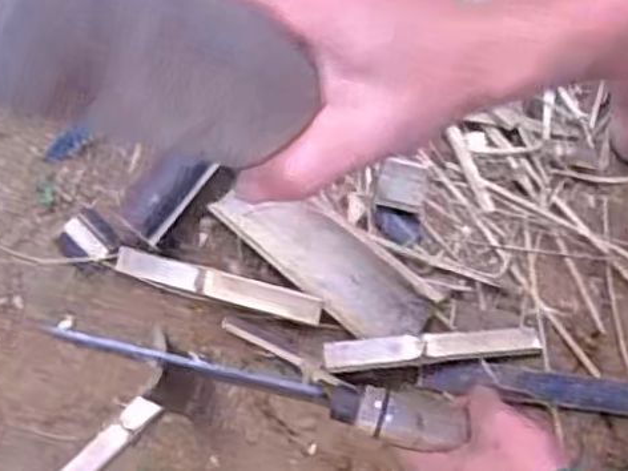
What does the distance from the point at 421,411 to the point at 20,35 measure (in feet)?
1.247

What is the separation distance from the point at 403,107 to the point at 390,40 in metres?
0.027

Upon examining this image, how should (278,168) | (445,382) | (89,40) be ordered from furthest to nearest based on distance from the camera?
(445,382)
(278,168)
(89,40)

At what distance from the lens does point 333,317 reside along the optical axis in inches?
31.27

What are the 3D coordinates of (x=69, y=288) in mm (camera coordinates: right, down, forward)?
(-242, 52, 807)

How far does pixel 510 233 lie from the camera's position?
32.14 inches

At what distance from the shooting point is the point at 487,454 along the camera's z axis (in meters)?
0.503

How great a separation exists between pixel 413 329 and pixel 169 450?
25.9 centimetres

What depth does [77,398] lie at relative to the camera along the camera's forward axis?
0.785 m

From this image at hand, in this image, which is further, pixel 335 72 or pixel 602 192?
pixel 602 192

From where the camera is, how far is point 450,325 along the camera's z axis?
793mm

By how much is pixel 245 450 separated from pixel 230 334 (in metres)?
0.111

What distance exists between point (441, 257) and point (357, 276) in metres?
0.087

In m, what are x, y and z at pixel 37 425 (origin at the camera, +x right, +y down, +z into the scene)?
(-0.262, 0.180, 0.772)

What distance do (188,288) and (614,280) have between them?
41.8 centimetres

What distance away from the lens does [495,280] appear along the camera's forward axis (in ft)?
2.641

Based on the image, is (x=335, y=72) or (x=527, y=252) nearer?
(x=335, y=72)

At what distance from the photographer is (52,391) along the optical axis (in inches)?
30.89

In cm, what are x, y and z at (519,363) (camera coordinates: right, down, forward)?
(19.6, 12.2, 77.5)

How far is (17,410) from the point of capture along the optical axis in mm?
776

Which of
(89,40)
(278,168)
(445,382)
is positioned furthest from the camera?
(445,382)

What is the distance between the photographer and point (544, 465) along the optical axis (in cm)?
48.7
